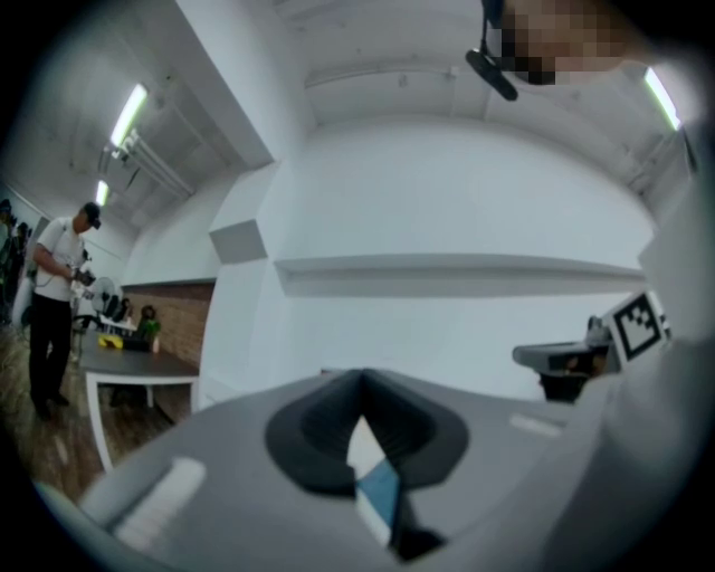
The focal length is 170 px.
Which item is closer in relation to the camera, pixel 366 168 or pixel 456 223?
pixel 456 223

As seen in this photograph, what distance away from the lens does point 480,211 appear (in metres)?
0.686

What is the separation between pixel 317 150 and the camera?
1123 millimetres

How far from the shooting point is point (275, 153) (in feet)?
2.797

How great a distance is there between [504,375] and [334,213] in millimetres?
1147

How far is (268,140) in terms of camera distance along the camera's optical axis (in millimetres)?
767

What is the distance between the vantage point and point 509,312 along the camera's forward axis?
2.161 ft

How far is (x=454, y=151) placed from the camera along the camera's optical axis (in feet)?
2.851

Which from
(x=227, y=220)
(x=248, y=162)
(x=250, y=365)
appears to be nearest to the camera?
(x=250, y=365)

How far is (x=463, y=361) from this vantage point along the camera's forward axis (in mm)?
641

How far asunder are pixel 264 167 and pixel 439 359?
4.886 ft

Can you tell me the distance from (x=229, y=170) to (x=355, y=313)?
244.7 cm

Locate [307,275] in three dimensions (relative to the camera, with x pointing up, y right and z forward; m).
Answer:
(0.060, -0.289, 0.925)

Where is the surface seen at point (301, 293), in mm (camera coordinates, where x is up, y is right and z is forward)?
(-40, -318, 896)

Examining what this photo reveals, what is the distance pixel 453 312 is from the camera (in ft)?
2.364

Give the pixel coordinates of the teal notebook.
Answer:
(379, 492)

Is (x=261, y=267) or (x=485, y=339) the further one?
(x=261, y=267)

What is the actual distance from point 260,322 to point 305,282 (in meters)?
0.319
